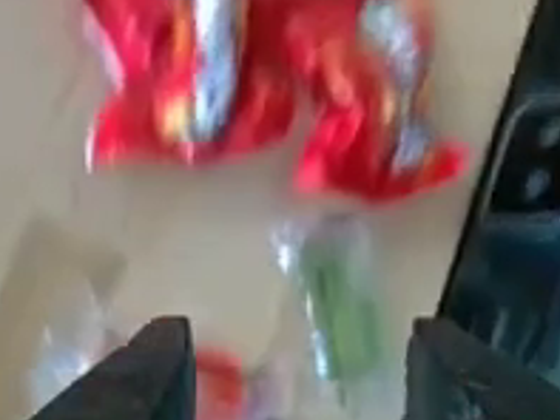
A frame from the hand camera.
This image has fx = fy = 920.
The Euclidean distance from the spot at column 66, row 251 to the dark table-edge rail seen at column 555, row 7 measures 19.6 centimetres.
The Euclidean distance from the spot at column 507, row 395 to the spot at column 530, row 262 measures 21.5 centimetres.
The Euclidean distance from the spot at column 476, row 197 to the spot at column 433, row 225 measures 2.0 centimetres.
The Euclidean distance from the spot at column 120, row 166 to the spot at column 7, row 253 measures 4.2 centimetres.
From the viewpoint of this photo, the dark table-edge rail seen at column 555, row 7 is 33.7 centimetres away.
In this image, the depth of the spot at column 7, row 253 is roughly 26.0 centimetres.
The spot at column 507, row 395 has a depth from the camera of 8.4 centimetres.
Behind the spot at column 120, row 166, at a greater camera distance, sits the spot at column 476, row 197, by 4.4 centimetres.
